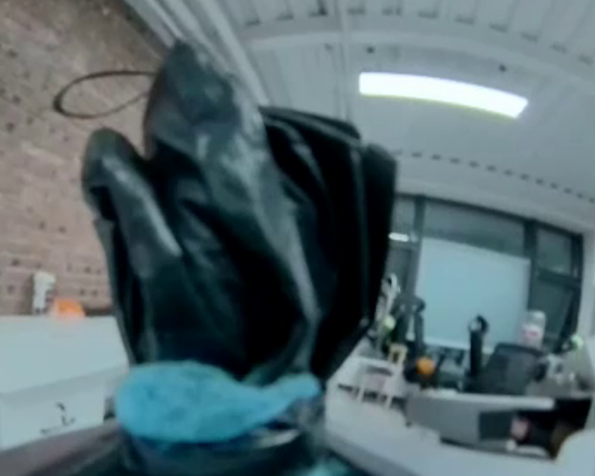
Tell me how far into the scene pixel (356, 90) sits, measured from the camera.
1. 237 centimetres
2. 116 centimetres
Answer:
1.
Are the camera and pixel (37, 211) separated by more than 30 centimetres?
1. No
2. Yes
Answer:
2.
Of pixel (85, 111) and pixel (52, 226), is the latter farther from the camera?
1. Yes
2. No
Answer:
2.
